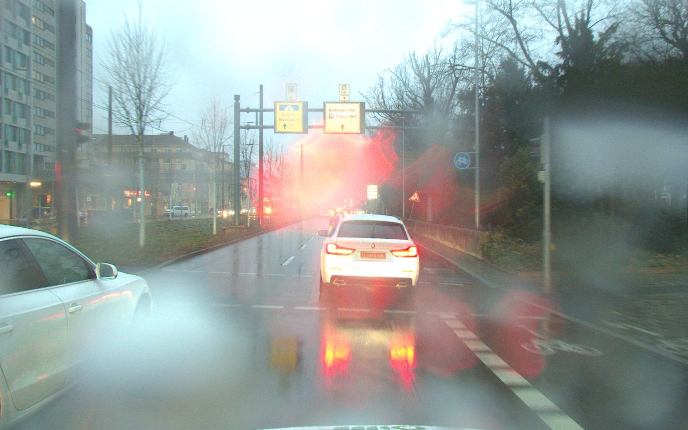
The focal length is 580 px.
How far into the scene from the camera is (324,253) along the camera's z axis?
9.60m

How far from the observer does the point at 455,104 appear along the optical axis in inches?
859

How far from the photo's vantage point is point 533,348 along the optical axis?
7.19 metres

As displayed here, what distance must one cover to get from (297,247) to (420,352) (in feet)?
8.66

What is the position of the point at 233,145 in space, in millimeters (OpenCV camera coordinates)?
(-6540, -3533, 32417)

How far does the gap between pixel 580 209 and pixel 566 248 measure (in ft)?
5.43

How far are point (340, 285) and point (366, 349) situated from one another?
1.08m

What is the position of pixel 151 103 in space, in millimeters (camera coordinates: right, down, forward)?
(-6195, -3227, 18097)

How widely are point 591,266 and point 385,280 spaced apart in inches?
299

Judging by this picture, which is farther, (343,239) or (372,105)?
(372,105)

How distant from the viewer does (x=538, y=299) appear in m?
11.4

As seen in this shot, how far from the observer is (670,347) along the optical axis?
7.34m

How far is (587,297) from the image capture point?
11.3 m

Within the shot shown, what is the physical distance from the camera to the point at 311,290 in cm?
961

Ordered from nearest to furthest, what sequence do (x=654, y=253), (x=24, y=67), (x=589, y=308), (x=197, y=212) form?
(x=24, y=67) < (x=589, y=308) < (x=654, y=253) < (x=197, y=212)

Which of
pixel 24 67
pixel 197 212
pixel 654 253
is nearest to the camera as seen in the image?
pixel 24 67

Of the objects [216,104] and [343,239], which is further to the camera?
[216,104]

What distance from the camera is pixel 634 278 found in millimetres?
13985

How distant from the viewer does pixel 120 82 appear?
1770 cm

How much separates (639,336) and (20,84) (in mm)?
9541

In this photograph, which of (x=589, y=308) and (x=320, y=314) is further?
(x=589, y=308)

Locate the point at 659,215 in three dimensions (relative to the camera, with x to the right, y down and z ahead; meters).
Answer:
(8.68, 0.12, 16.23)

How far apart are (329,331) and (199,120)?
80.0 ft
